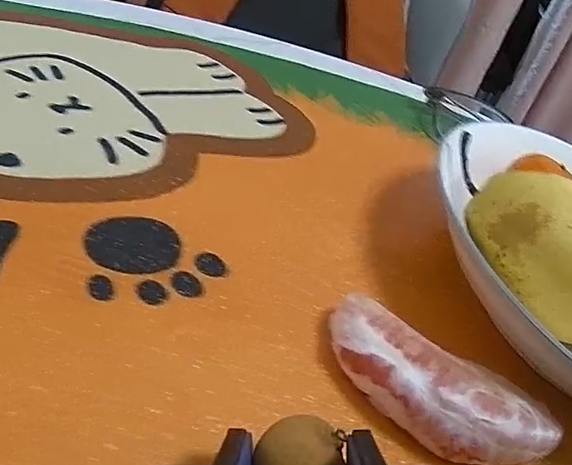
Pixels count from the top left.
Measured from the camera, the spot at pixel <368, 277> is 25.2 cm away.
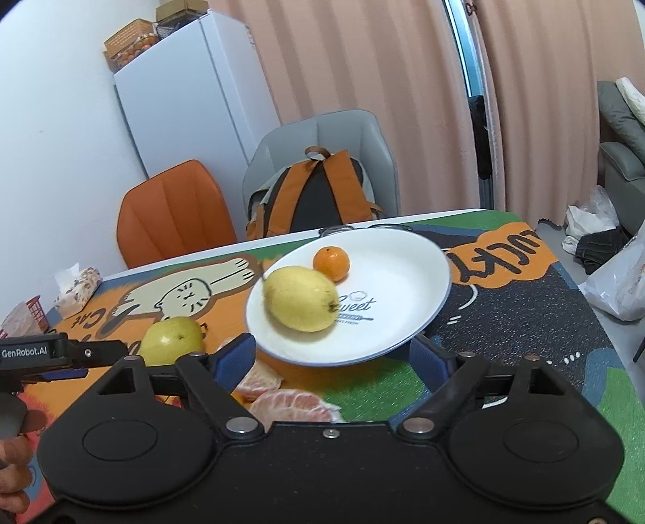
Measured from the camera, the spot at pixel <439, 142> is 134.3 cm away.
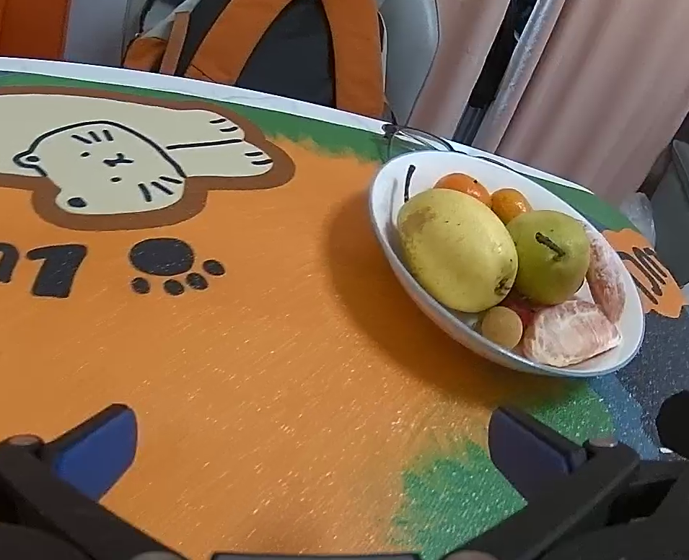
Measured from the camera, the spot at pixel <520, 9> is 151.3 cm away.
